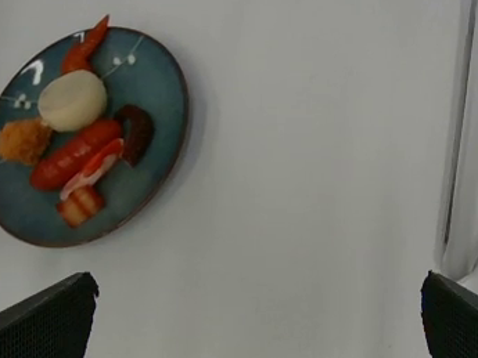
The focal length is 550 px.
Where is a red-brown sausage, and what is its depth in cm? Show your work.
Position in the image: (63, 165)
Edge pixels: (35, 187), (113, 120)
Size in pixels = √((113 - 35)² + (187 - 120)²) = 103 px
True size ≈ 8.9 cm
Depth = focal length × true size / size in pixels = 550 × 8.9 / 103 = 47.5 cm
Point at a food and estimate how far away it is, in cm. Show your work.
Position in the image: (22, 140)
Edge pixels: (18, 161), (27, 119)
Size in pixels = √((27 - 18)² + (161 - 119)²) = 43 px
True size ≈ 3.8 cm
Depth = focal length × true size / size in pixels = 550 × 3.8 / 43 = 48.6 cm
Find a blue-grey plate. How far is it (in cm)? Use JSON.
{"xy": [143, 75], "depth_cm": 48.5}
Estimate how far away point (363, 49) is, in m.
0.45
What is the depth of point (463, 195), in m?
0.39
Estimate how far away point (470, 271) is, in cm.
36.8
